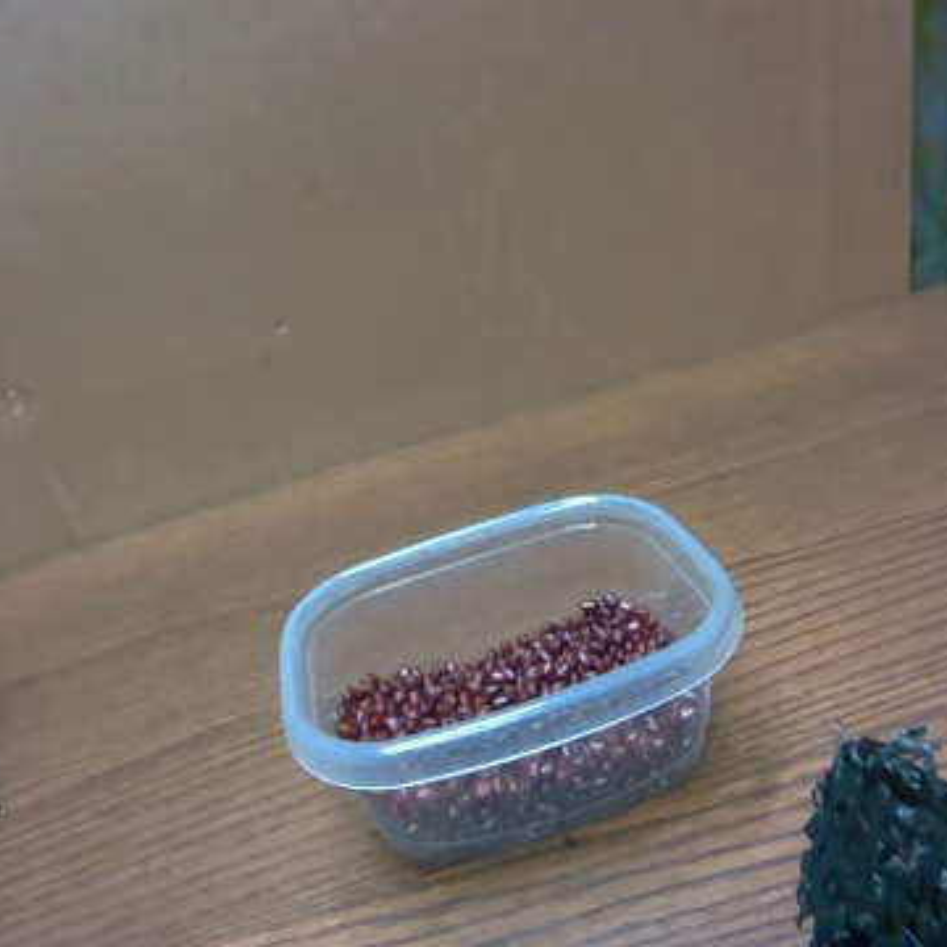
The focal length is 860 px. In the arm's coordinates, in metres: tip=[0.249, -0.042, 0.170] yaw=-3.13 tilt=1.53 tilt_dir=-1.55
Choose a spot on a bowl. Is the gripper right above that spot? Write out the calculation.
Bowl: pixel (490, 779)
Going straight down, the gripper lands: below the image
Gap right in the image ≈ -0.011 m
Gap up in the image ≈ 0.134 m
Image right, in the arm's axes = (cos(yaw), sin(yaw)) = (cos(-3.13), sin(-3.13)) = (-1.000, -0.012)
Image up, in the arm's axes = (-sin(yaw), cos(yaw)) = (0.012, -1.000)
Move = gap right · image right + gap up · image up = -0.011 · (-1.000, -0.012) + 0.134 · (0.012, -1.000) = (0.013, -0.134) m
Target = tip + move = (0.249, -0.042) + (0.013, -0.134) = (0.262, -0.176) m
Length of the move = √(0.013² + (-0.134)²) = 0.135 m
Lined up (within 0.02 m)? 0.135 ≥ 0.02, so no
